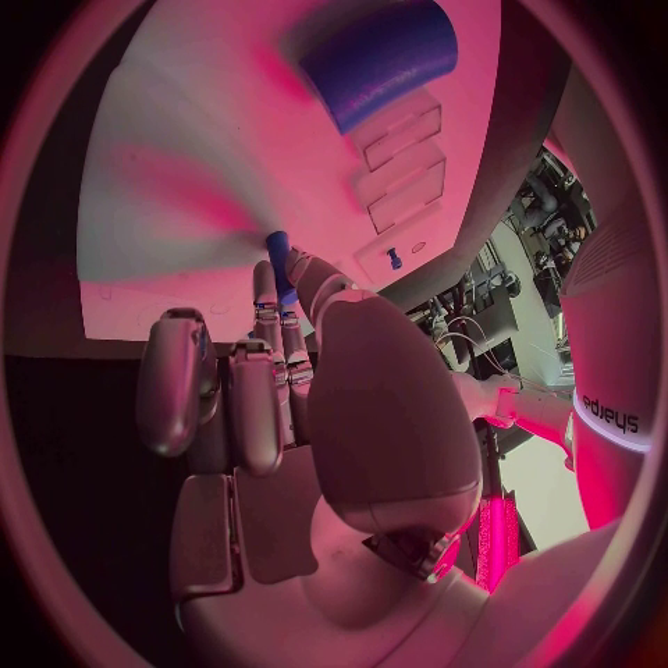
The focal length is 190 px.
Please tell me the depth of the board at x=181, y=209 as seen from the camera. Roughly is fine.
Roughly 8 centimetres.
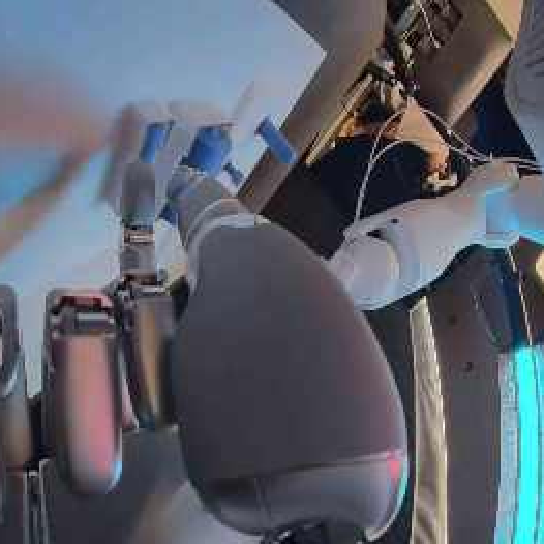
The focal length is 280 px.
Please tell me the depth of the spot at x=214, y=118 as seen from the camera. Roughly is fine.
Roughly 15 centimetres.
